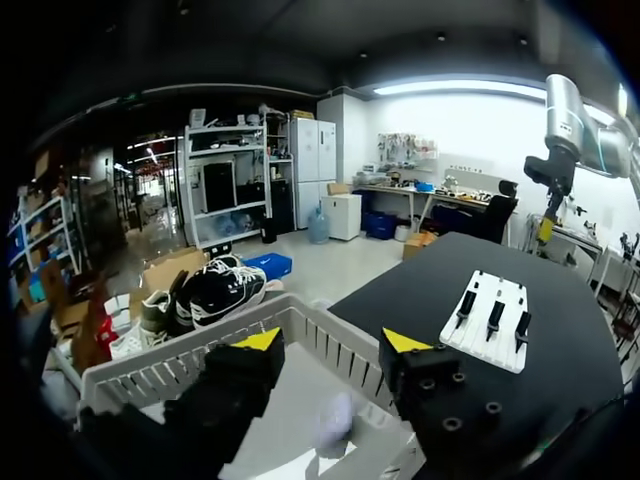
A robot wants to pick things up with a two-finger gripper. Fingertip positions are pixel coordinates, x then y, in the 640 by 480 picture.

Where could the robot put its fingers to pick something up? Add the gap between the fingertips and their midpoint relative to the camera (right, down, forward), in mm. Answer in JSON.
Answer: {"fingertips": [[482, 319], [503, 326]], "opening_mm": 43, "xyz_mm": [269, 122, 270]}

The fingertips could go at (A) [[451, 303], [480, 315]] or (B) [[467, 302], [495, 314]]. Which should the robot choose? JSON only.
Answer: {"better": "A", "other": "finger_hits_object"}

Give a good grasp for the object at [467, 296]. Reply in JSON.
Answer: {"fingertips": [[455, 305], [475, 314]]}

